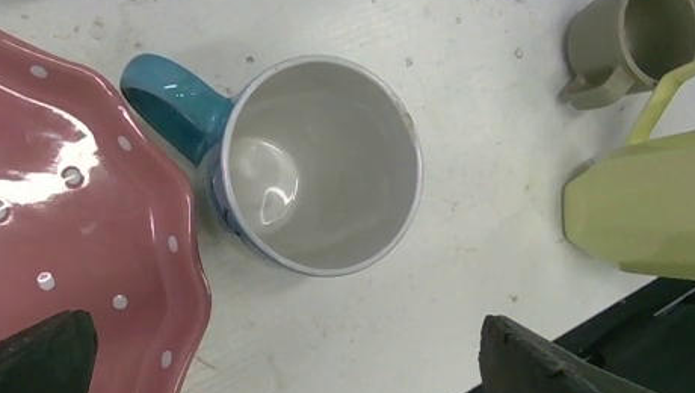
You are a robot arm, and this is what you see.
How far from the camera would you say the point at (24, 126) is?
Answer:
About 248 mm.
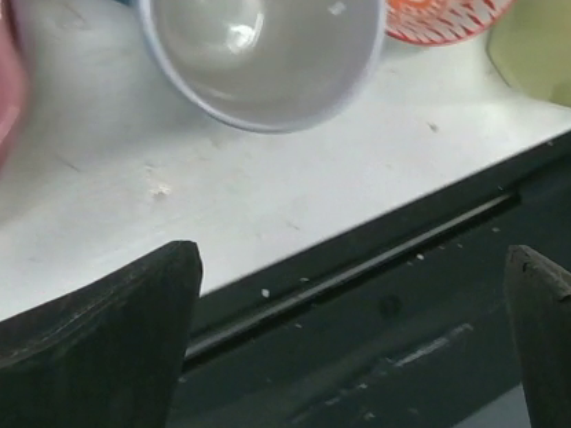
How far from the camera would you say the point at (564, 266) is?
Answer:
About 402 mm.
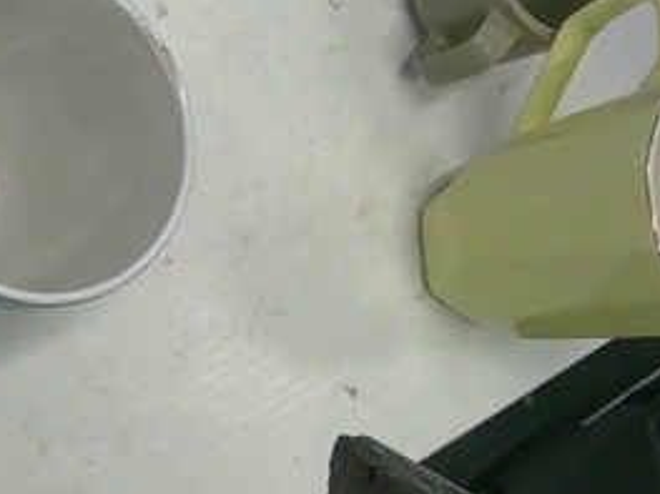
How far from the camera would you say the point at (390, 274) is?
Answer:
About 441 mm.
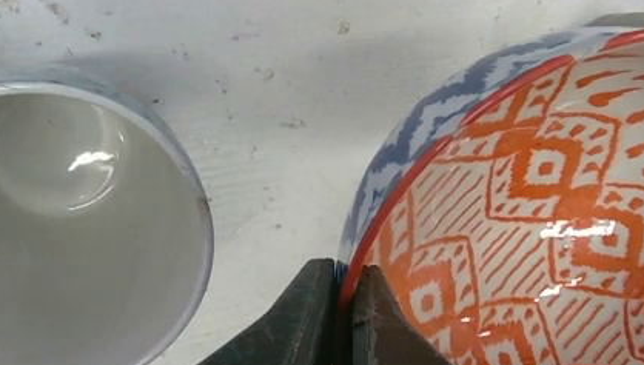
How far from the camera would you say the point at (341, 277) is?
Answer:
About 127 mm.
